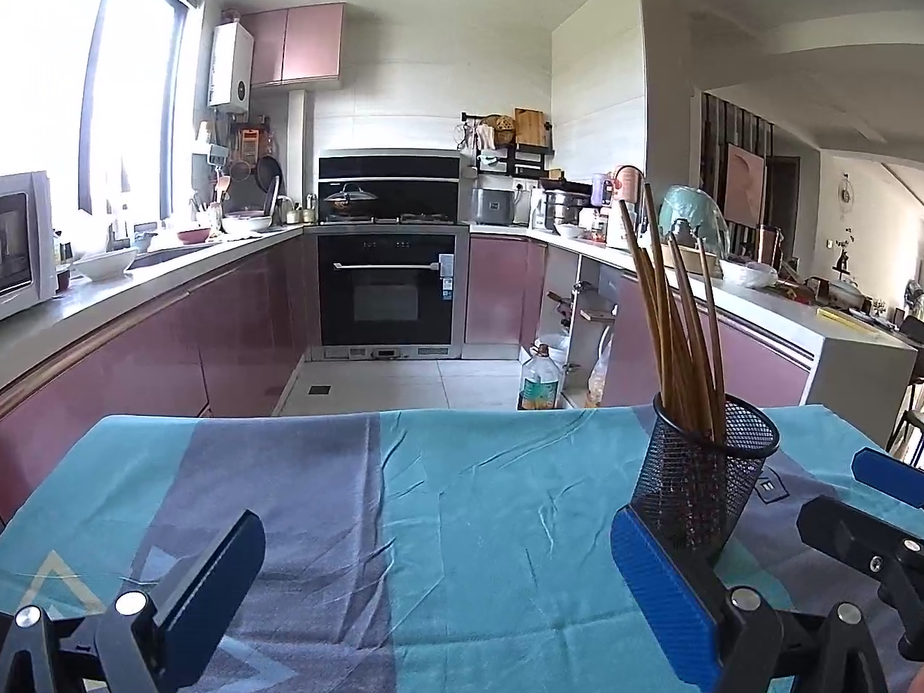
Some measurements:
Operator: Before I pick it up, is the oven located at (391, 283) wider than 1 m? Return a boolean.
Robot: False
Operator: hey which is further back, the plastic oil bottle located at (539, 387) or the oven located at (391, 283)
Robot: oven
